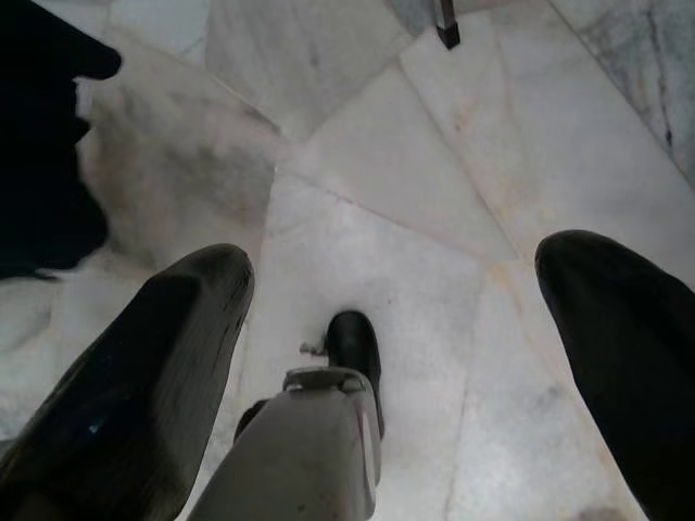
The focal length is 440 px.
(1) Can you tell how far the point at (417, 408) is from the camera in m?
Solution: 0.623 meters
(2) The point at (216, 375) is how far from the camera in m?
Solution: 0.081 meters
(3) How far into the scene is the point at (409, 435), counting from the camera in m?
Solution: 0.622 meters
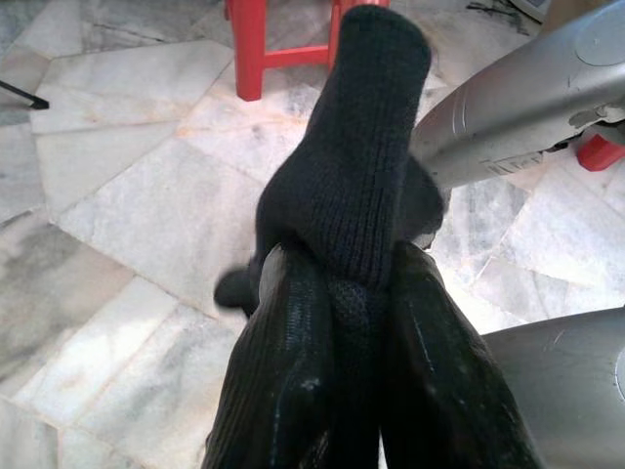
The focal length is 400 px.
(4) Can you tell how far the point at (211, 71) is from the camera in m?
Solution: 1.051 meters
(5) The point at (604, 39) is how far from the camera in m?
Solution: 0.261 meters
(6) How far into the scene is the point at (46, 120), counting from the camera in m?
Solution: 0.961 meters
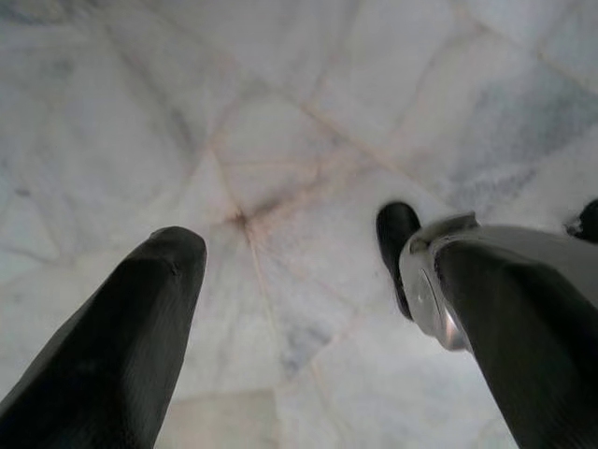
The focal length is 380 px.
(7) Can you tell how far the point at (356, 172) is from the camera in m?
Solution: 0.623 meters
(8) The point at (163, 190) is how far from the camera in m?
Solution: 0.679 meters
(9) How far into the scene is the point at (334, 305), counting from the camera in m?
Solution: 0.650 meters
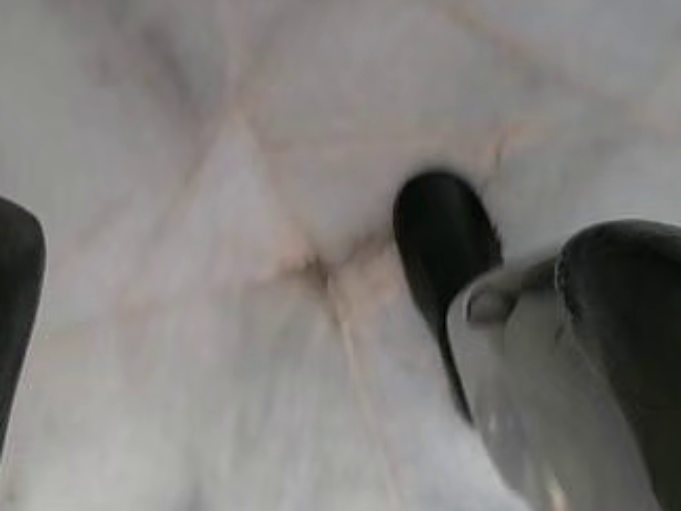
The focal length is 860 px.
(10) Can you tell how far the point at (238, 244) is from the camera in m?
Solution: 0.650 meters
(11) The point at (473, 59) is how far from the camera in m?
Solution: 0.623 meters
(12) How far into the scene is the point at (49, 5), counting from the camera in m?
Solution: 0.645 meters
